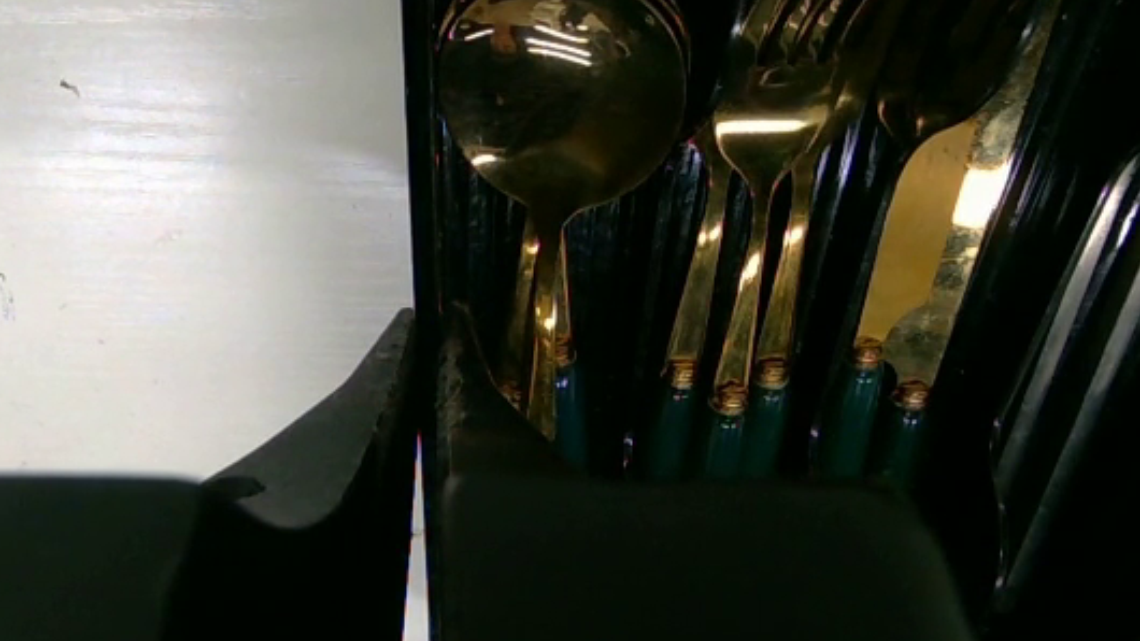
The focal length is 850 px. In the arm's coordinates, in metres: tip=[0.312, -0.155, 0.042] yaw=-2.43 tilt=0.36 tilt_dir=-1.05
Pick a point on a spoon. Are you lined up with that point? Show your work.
Spoon: pixel (562, 39)
Spot straight below the gripper: (426, 250)
Offset right in the image ~ 0.023 m
Offset up in the image ~ 0.048 m
Image right, in the arm's axes = (cos(yaw), sin(yaw)) = (cos(-2.43), sin(-2.43)) = (-0.757, -0.653)
Image up, in the arm's axes = (-sin(yaw), cos(yaw)) = (0.653, -0.757)
Move = offset right * image right + offset up * image up = 0.023 * (-0.757, -0.653) + 0.048 * (0.653, -0.757) = (0.014, -0.051) m
Goal = tip + move = (0.312, -0.155) + (0.014, -0.051) = (0.326, -0.206) m
Distance to move = sqrt(0.014**2 + (-0.051)**2) = 0.053 m
Lined up (within 0.02 m)? 0.053 >= 0.02, so no
